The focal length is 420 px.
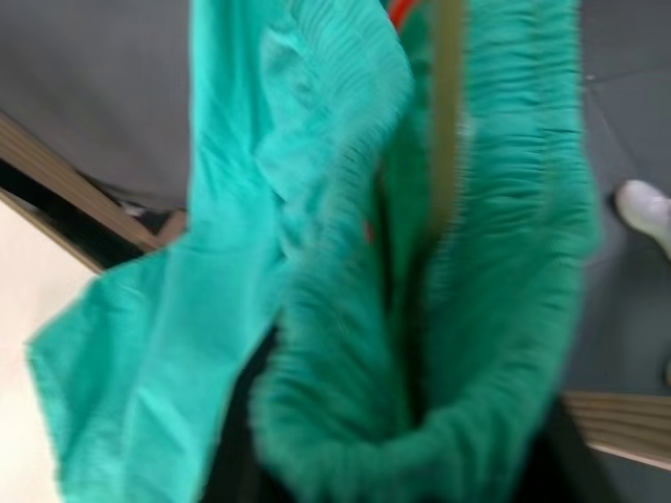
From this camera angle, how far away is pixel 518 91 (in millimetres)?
85

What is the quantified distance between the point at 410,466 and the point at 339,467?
0.034 feet

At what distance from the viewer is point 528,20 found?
87 millimetres

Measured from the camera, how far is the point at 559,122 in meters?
0.083

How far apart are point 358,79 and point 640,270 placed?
1.096 meters

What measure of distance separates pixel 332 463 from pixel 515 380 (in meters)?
0.032

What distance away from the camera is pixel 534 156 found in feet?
0.263

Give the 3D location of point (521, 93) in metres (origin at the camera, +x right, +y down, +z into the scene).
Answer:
(0.039, -0.032, 0.085)

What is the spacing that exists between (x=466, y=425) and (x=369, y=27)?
8.1 centimetres

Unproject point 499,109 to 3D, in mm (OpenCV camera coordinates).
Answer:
(34, -29, 84)

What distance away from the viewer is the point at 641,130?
2.995 feet

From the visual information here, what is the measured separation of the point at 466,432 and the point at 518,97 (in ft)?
0.215

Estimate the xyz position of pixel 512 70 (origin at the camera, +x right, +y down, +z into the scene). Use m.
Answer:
(0.038, -0.038, 0.085)

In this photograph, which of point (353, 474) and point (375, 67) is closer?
point (353, 474)

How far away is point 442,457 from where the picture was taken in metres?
0.061

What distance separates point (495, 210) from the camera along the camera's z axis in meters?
0.078

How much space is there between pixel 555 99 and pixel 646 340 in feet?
3.598

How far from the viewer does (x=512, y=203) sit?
0.078 meters

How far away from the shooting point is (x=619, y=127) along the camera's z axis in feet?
3.017
